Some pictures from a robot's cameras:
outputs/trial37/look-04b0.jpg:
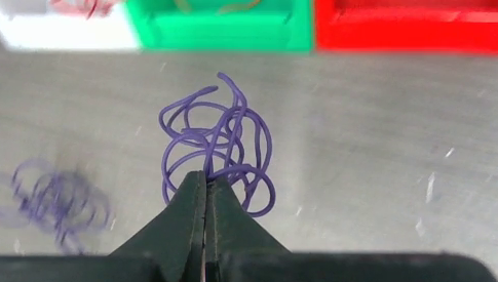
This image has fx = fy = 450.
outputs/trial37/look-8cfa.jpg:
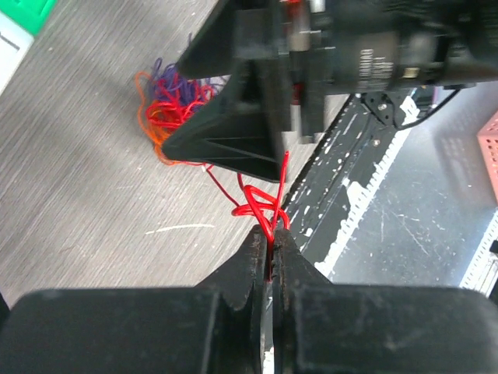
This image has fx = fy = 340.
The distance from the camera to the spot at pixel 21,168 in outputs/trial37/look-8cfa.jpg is 33.3 centimeters.
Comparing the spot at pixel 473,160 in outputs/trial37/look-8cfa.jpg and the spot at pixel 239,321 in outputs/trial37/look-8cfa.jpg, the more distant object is the spot at pixel 473,160 in outputs/trial37/look-8cfa.jpg.
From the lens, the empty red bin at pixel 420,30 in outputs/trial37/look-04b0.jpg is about 25.2 centimeters away.
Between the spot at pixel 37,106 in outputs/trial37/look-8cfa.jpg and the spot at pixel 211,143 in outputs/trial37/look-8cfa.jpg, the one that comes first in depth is the spot at pixel 211,143 in outputs/trial37/look-8cfa.jpg.
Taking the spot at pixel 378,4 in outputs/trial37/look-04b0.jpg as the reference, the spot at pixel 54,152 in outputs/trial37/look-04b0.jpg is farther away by 6.8 centimeters.
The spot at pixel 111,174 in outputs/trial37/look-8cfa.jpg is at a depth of 36.7 centimeters.
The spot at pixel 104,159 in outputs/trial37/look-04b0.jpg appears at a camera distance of 35.2 centimeters.
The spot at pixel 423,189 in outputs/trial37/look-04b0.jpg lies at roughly 29.5 centimeters from the camera.
